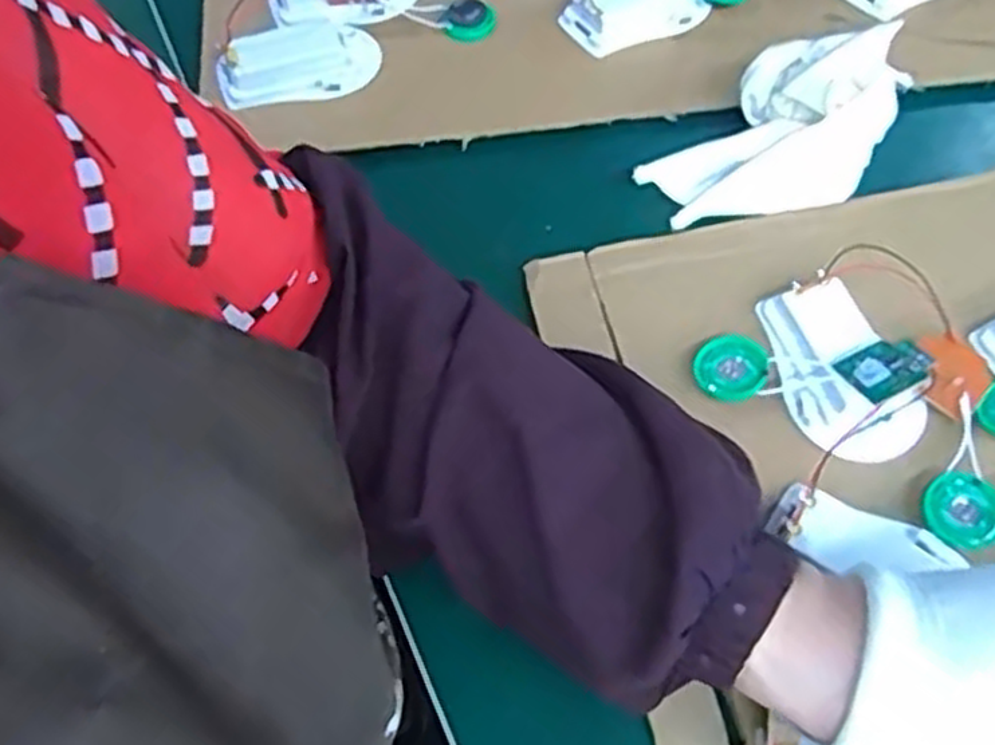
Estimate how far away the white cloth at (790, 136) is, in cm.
42.1
